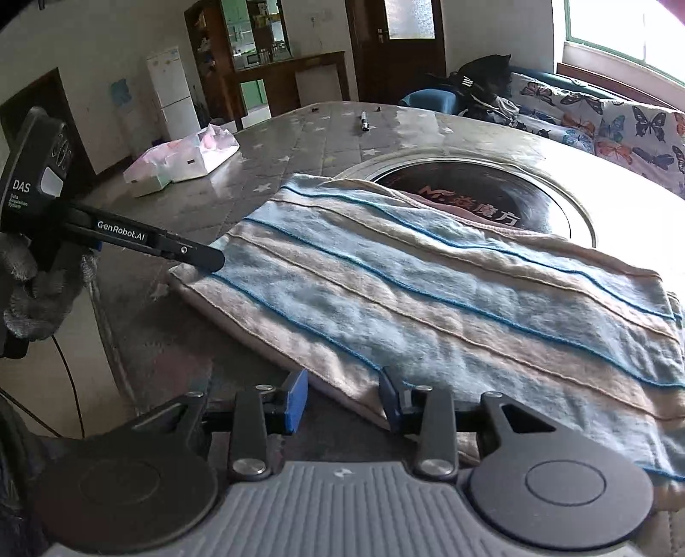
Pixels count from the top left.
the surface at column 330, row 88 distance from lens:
244 cm
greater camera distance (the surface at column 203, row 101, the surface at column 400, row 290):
The surface at column 203, row 101
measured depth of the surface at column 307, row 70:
240 cm
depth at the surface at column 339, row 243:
25 cm
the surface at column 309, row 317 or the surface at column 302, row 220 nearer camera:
The surface at column 309, row 317
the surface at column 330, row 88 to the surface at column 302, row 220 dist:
284 cm
